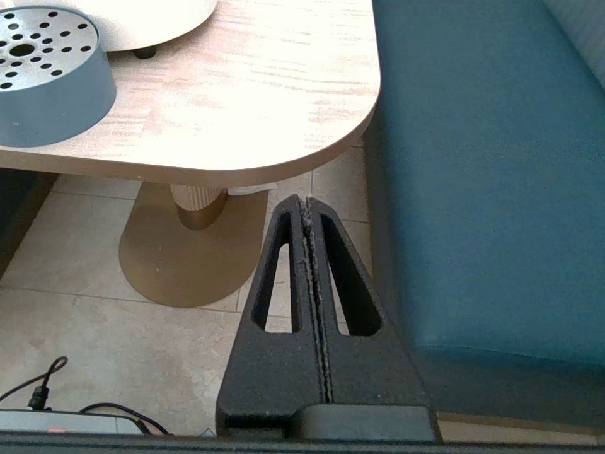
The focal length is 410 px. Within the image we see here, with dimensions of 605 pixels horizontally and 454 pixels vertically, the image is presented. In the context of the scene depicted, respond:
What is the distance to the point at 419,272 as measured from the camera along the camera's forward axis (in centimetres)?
63.0

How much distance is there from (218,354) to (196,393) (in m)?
0.10

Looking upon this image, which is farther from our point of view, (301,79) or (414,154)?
(414,154)

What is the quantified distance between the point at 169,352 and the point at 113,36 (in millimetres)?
759

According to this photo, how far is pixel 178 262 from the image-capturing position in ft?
3.54

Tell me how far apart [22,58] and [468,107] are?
0.81 metres

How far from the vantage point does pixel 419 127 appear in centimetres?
81.1

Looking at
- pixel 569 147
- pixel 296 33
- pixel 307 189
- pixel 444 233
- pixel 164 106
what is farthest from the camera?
pixel 307 189

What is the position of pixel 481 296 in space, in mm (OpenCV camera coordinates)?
(255, 100, 606)

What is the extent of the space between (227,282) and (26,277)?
1.732 feet

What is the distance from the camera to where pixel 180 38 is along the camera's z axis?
393 mm

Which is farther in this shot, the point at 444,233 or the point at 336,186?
the point at 336,186

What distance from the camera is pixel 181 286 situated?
1.04 meters

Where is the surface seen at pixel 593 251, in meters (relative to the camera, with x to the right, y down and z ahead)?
(0.456, 0.038, 0.677)

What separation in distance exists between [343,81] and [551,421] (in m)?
0.83

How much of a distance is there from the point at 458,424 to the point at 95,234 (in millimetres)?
1017

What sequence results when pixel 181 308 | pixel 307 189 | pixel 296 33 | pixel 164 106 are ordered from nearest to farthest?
pixel 164 106 → pixel 296 33 → pixel 181 308 → pixel 307 189

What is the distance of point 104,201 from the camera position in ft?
3.77

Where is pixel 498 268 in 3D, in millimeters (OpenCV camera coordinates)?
(292, 62, 636)

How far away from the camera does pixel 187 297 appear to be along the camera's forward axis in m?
1.03

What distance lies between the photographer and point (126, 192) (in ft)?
3.88

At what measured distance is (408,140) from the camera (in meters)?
0.79

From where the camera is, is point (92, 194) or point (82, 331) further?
point (92, 194)
